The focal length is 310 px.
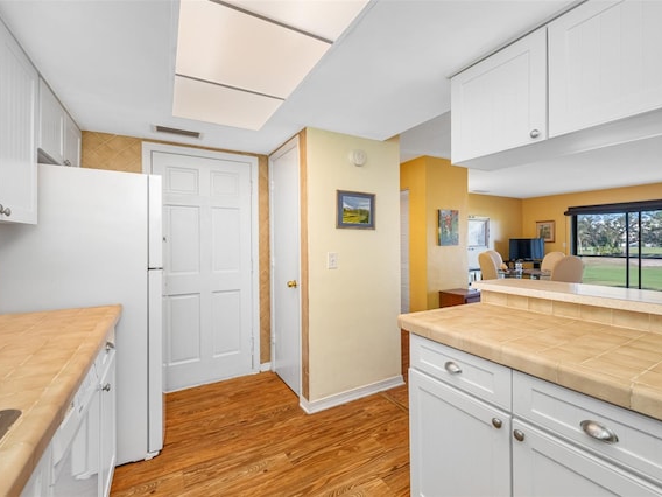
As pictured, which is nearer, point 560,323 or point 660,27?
point 660,27

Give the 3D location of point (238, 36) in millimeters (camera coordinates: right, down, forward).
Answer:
(-403, -926, 1385)

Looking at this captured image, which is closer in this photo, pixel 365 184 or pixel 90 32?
pixel 90 32

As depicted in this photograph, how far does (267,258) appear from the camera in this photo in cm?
324

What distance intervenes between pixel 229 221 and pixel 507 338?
2603mm

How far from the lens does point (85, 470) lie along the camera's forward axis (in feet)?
3.73

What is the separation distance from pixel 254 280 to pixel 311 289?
0.95 metres

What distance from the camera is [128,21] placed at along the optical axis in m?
1.31

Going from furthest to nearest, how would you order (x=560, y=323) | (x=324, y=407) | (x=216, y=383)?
1. (x=216, y=383)
2. (x=324, y=407)
3. (x=560, y=323)

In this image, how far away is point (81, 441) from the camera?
110cm

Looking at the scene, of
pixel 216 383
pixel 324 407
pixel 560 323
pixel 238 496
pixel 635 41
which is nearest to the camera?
pixel 635 41

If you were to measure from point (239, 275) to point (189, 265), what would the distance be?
0.46m

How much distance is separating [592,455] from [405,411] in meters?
1.73

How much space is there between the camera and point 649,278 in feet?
19.7

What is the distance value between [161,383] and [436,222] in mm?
3218

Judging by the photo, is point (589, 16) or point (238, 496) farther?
point (238, 496)

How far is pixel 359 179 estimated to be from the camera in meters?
2.65

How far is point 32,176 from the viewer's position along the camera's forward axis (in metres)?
1.61

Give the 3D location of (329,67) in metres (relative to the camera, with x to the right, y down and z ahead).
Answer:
(-0.01, -0.93, 1.60)

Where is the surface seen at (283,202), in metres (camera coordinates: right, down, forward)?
(-0.43, -0.42, 2.88)

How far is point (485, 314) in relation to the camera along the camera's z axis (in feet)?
4.95

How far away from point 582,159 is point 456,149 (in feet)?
11.3

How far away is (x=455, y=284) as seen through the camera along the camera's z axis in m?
3.93
